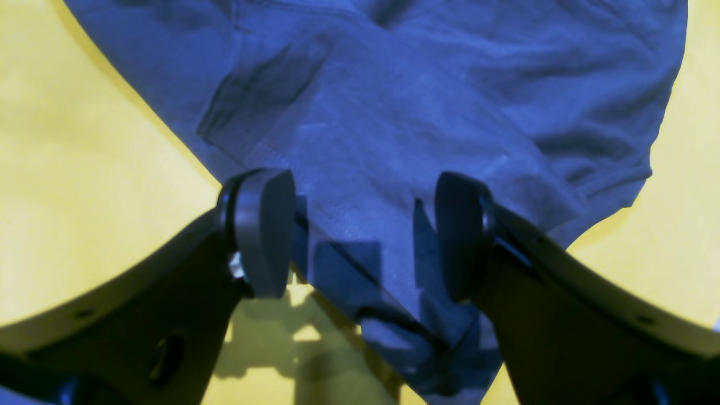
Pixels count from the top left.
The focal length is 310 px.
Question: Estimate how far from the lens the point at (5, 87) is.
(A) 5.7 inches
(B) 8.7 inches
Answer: A

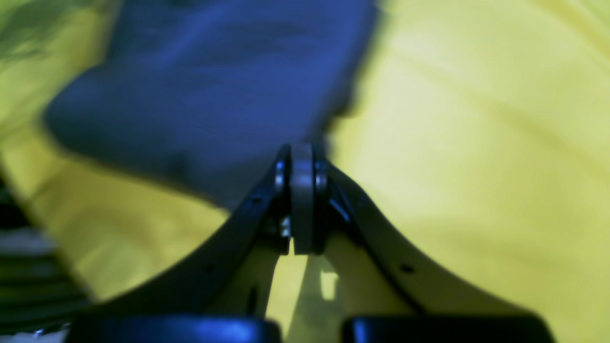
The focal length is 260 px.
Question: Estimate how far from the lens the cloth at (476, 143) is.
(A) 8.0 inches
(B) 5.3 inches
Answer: A

